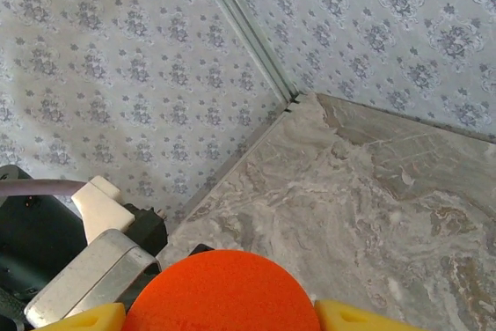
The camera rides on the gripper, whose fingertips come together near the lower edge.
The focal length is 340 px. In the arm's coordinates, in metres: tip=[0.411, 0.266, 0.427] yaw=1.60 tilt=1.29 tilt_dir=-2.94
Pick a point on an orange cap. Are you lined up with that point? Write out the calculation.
Orange cap: at (225, 326)
Spot straight below the gripper: (219, 319)
Gap right in the picture: about 0.008 m
Gap up in the picture: about -0.007 m
Picture right, in the arm's axes = (cos(yaw), sin(yaw)) = (cos(1.60), sin(1.60)) = (-0.029, 1.000)
Picture up, in the arm's axes = (-sin(yaw), cos(yaw)) = (-1.000, -0.029)
Move = gap right * picture right + gap up * picture up = 0.008 * (-0.029, 1.000) + (-0.007) * (-1.000, -0.029) = (0.007, 0.008) m
New position = tip + move = (0.411, 0.266) + (0.007, 0.008) = (0.418, 0.274) m
Length of the move = sqrt(0.007^2 + 0.008^2) = 0.011 m
Lined up (within 0.02 m)? 0.011 < 0.02, so yes
